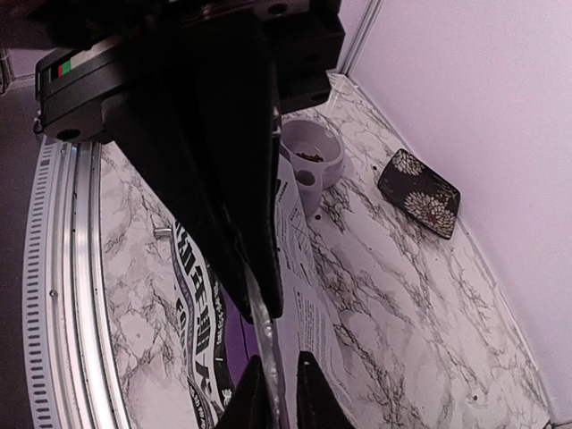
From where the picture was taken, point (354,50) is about 35.4 inches away.
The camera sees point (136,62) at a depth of 2.6 inches.
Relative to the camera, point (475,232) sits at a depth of 24.5 inches.
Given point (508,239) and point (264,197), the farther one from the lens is point (508,239).
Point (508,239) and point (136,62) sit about 28.5 inches from each other.
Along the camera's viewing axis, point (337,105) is 30.6 inches out.
